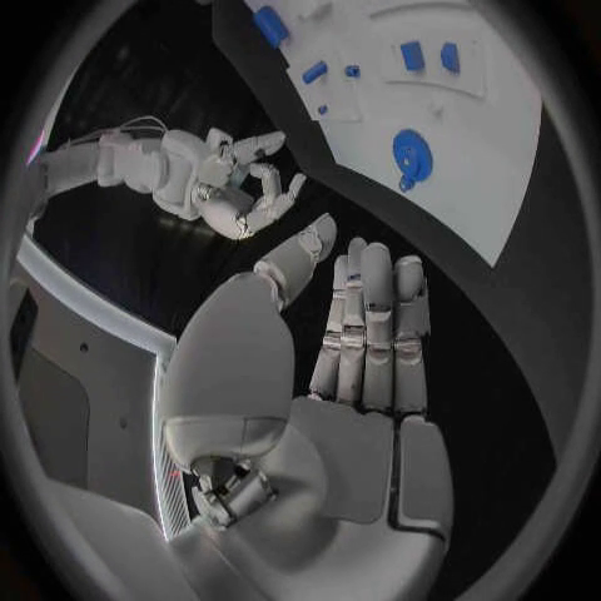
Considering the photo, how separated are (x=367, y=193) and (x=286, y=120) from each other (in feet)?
1.115

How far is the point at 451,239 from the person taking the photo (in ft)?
0.653

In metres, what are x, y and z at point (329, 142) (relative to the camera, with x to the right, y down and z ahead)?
(0.066, -0.303, 0.333)

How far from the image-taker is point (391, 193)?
0.282 metres

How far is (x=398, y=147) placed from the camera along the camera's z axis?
6.43 inches

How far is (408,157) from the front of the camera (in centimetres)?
15.8

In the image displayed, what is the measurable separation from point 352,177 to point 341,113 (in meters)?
0.180

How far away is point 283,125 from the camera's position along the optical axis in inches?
18.98

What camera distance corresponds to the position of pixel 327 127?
0.287 metres

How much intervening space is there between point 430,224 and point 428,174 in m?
0.099

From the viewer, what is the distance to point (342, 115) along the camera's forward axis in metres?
0.213

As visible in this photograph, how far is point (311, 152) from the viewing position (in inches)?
18.89

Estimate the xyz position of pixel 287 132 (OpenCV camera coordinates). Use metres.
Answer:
(-0.053, -0.493, 0.500)

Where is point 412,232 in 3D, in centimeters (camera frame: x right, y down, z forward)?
(22.9, -11.5, 29.7)

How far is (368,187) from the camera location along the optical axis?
345 millimetres
